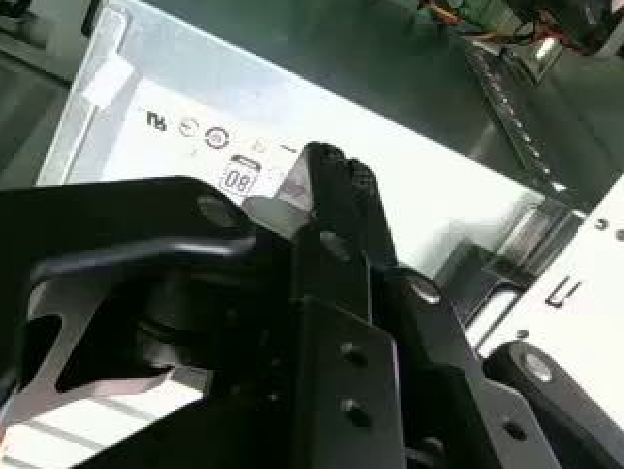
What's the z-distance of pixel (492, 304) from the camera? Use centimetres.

23.3 cm

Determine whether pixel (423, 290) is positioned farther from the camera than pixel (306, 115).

No

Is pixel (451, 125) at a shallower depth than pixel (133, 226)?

No

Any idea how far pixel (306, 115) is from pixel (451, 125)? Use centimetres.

5.1 cm

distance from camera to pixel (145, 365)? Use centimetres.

11.2 cm

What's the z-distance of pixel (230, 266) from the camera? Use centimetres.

10.8 cm

